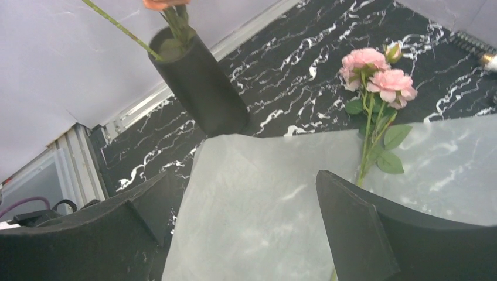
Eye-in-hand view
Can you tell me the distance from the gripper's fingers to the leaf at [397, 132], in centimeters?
35.5 centimeters
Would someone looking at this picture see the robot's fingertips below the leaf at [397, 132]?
yes
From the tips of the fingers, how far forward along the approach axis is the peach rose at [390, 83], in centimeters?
23.8 centimeters
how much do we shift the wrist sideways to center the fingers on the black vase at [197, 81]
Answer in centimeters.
left: 6.8 centimeters
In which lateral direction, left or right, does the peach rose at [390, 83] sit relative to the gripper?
right
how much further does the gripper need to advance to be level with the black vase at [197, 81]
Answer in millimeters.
217 millimeters
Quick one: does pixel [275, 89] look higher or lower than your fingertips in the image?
higher
